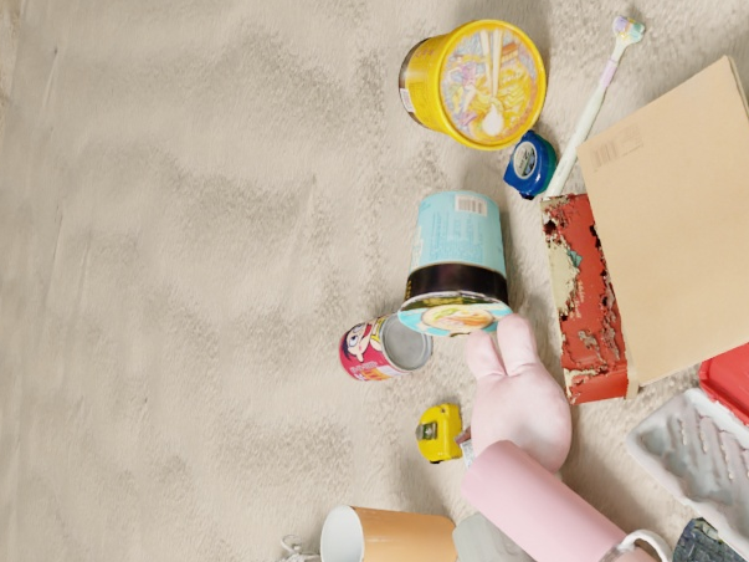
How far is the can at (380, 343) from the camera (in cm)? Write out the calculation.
Edges: (341, 364), (431, 338)
True size ≈ 10.1 cm
Size in pixels = √((431 - 341)² + (364 - 338)²) = 94 px
Focal length ≈ 1140 px
Distance = focal length × true size / size in pixels = 1140 × 10.1 / 94 = 122.5 cm
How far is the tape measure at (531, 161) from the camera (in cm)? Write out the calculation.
Edges: (549, 141), (514, 189)
True size ≈ 5.6 cm
Size in pixels = √((549 - 514)² + (189 - 141)²) = 59 px
Distance = focal length × true size / size in pixels = 1140 × 5.6 / 59 = 108.2 cm
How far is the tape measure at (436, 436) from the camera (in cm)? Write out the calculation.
Edges: (440, 403), (440, 463)
True size ≈ 6.2 cm
Size in pixels = 463 - 403 = 60 px
Distance = focal length × true size / size in pixels = 1140 × 6.2 / 60 = 117.8 cm
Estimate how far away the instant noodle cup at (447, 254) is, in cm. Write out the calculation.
Edges: (454, 190), (454, 336)
True size ≈ 14.2 cm
Size in pixels = 336 - 190 = 146 px
Distance = focal length × true size / size in pixels = 1140 × 14.2 / 146 = 110.9 cm
